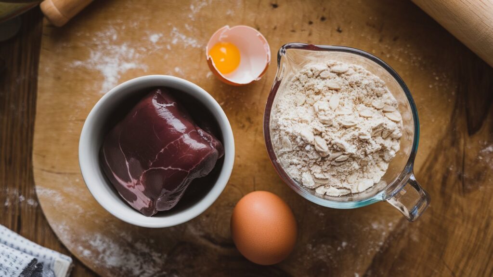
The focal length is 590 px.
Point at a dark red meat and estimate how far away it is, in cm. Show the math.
Location: (158, 153)
Edge pixels: (124, 198), (187, 113)
Span in the image = √((187 − 124)² + (198 − 113)²) = 106 px
Actual span ≈ 7.3 cm
Distance = focal length × actual span ÷ span in the image = 590 × 7.3 ÷ 106 = 40.6 cm
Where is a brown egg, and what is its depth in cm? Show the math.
Location: (264, 228)
Edge pixels: (251, 193), (275, 263)
Span in the image = √((275 − 251)² + (263 − 193)²) = 74 px
Actual span ≈ 5.6 cm
Distance = focal length × actual span ÷ span in the image = 590 × 5.6 ÷ 74 = 44.6 cm
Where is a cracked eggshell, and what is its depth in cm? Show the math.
Location: (247, 53)
Edge pixels: (223, 26), (259, 79)
Span in the image = √((259 − 223)² + (79 − 26)²) = 64 px
Actual span ≈ 5.2 cm
Distance = focal length × actual span ÷ span in the image = 590 × 5.2 ÷ 64 = 47.9 cm
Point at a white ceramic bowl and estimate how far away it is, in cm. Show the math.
Location: (101, 130)
Edge pixels: (79, 161), (232, 139)
Span in the image = √((232 − 79)² + (161 − 139)²) = 155 px
Actual span ≈ 10.9 cm
Distance = focal length × actual span ÷ span in the image = 590 × 10.9 ÷ 155 = 41.5 cm
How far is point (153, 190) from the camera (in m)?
0.405
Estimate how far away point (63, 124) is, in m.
0.476
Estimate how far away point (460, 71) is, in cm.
48.0
